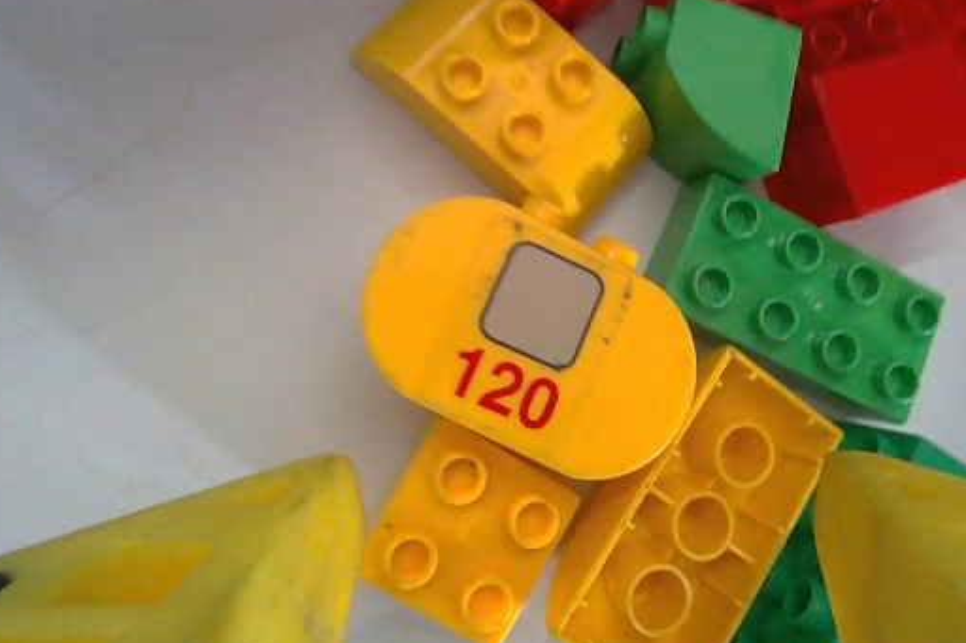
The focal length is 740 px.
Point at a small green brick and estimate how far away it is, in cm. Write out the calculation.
Position in the image: (757, 278)
Endpoints: (665, 229), (924, 369)
Size in pixels = √((924 - 665)² + (369 - 229)²) = 294 px
True size ≈ 6.5 cm
Depth = focal length × true size / size in pixels = 740 × 6.5 / 294 = 16.4 cm
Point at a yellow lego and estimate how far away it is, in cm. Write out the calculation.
Position in the image: (468, 55)
Endpoints: (407, 1), (615, 185)
Size in pixels = √((615 - 407)² + (185 - 1)²) = 278 px
True size ≈ 5.9 cm
Depth = focal length × true size / size in pixels = 740 × 5.9 / 278 = 15.7 cm
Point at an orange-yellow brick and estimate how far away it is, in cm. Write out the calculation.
Position in the image: (465, 538)
Endpoints: (394, 493), (539, 574)
Size in pixels = √((539 - 394)² + (574 - 493)²) = 166 px
True size ≈ 3.1 cm
Depth = focal length × true size / size in pixels = 740 × 3.1 / 166 = 13.8 cm
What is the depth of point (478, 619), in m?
0.132
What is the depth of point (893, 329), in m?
0.164
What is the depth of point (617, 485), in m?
0.144
